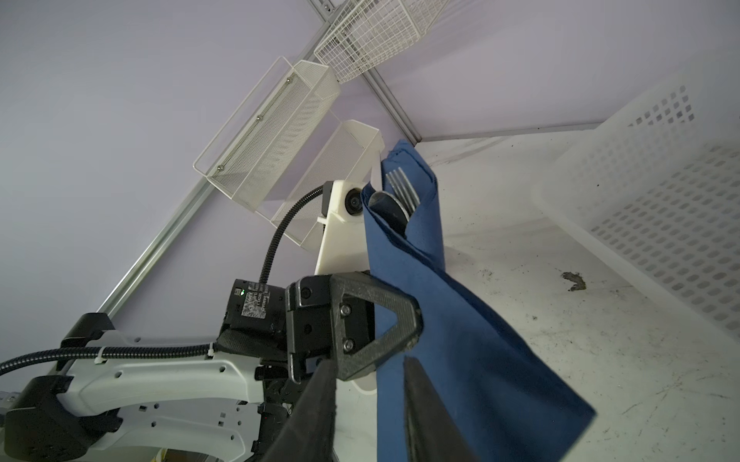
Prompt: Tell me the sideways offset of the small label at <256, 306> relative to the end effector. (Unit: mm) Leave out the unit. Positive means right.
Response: -97

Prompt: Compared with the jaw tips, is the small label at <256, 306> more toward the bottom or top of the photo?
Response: top

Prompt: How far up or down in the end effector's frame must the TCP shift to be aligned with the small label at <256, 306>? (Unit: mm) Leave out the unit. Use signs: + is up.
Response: -82

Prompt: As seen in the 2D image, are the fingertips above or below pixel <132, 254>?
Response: below

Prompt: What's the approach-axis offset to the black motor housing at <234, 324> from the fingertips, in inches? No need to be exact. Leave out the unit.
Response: 4

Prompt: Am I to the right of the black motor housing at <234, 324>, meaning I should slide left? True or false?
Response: true

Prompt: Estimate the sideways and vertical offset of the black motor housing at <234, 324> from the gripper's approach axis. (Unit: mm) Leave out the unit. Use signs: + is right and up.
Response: (-112, -88)

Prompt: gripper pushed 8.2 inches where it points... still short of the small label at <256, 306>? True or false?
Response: false

